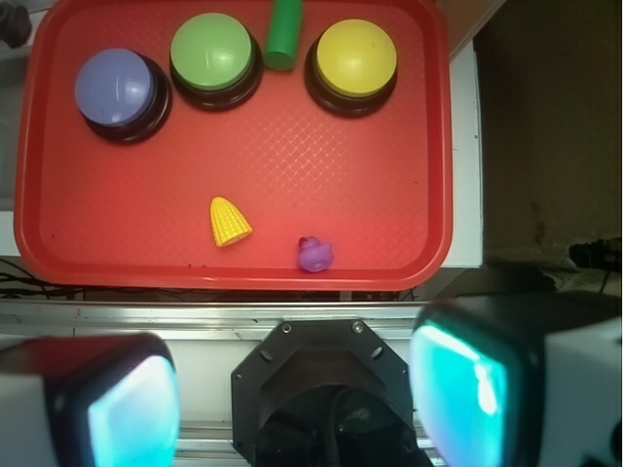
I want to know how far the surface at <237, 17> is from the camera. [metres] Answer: Somewhere near 0.304m.
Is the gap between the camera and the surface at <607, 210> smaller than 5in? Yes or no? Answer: No.
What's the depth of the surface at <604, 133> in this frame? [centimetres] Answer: About 24.1cm from the camera.
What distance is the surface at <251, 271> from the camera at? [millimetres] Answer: About 290mm.
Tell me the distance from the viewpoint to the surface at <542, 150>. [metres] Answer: Somewhere near 0.293m.
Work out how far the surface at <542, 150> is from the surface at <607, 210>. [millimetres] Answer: It comes to 81mm.
